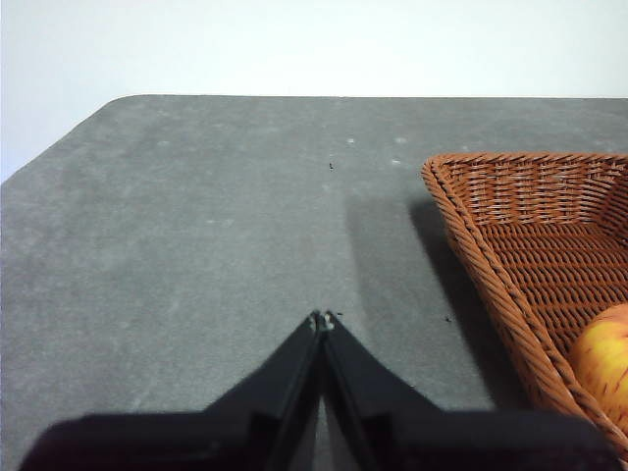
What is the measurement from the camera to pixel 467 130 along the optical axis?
611 mm

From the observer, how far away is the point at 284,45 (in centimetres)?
69.6

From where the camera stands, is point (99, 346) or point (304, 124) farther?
point (304, 124)

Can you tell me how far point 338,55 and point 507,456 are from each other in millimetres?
725

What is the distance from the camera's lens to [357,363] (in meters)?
0.097

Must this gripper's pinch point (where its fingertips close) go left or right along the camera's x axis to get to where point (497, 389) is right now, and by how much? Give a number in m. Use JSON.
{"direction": "right", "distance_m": 0.099}

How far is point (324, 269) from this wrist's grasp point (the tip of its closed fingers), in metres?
0.211

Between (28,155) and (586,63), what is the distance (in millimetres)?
942

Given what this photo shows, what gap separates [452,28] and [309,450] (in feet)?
2.360

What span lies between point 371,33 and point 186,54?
288 mm

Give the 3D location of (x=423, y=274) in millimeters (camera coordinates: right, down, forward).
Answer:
(78, 29, 341)

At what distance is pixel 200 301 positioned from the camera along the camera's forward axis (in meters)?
0.310

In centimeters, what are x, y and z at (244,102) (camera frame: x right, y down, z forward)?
(-12.0, -21.0, 70.1)

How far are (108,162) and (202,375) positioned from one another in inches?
13.44

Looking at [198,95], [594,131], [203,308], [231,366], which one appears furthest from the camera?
[198,95]

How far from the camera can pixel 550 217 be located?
388mm

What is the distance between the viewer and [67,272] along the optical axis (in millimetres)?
335

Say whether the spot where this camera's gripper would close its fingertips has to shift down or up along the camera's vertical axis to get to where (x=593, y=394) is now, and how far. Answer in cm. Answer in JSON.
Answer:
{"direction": "down", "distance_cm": 4.0}

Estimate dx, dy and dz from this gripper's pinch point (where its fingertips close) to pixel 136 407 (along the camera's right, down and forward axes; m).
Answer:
(-0.098, 0.065, 0.107)

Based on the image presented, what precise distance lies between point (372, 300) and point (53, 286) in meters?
0.229

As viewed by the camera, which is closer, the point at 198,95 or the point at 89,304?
the point at 89,304

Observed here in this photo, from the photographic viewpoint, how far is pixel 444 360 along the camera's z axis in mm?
271

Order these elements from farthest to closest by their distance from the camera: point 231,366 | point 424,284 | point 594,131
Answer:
point 594,131, point 424,284, point 231,366

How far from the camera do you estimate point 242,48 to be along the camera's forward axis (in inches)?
27.40

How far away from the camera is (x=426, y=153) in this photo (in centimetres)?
54.2

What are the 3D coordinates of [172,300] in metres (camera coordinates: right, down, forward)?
(-0.104, 0.045, 0.311)

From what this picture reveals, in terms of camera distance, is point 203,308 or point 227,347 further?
point 203,308
